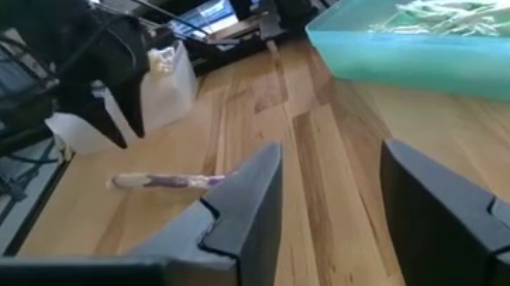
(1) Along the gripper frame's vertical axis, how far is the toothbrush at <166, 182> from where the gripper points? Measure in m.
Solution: 0.208 down
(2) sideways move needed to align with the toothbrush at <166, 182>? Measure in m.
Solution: 0.143 left
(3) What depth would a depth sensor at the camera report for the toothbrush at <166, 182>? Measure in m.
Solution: 0.468
